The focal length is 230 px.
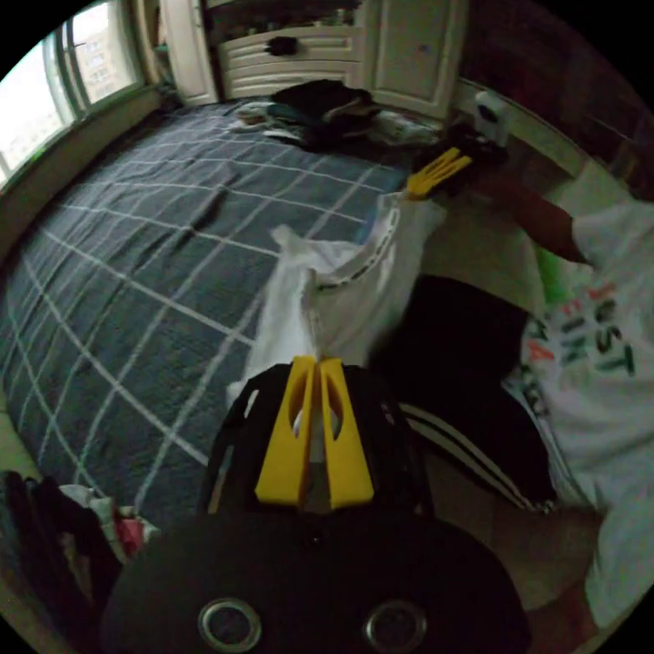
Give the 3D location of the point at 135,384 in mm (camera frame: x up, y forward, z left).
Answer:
(-87, 307, 324)

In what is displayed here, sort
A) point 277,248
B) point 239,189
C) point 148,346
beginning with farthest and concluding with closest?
point 239,189 → point 277,248 → point 148,346

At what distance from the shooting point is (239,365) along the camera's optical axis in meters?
0.330

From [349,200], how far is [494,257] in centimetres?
125.2

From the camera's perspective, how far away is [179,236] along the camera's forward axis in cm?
47.7

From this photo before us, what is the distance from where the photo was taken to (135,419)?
0.279 meters

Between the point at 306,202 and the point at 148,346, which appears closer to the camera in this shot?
the point at 148,346

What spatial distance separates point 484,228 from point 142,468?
2035mm

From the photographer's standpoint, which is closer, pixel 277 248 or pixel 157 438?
pixel 157 438

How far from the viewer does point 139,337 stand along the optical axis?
348mm

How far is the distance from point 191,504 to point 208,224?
56.8 centimetres

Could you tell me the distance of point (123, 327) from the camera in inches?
14.06

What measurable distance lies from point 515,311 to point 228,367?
524mm

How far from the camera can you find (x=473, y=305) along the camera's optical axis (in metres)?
0.370

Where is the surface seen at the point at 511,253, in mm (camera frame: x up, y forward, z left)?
(545, 1309, -1274)

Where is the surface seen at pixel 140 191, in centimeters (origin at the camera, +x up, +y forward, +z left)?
(52.4, 61.7, 66.6)

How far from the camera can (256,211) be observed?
0.522m

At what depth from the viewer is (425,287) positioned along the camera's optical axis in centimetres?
38.3

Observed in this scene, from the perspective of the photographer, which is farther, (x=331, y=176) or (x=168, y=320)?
(x=331, y=176)

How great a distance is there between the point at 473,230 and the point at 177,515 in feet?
6.259

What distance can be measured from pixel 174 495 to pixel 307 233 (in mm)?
527

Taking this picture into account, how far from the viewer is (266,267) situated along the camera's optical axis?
16.81 inches

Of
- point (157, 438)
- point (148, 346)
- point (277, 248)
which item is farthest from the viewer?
point (277, 248)
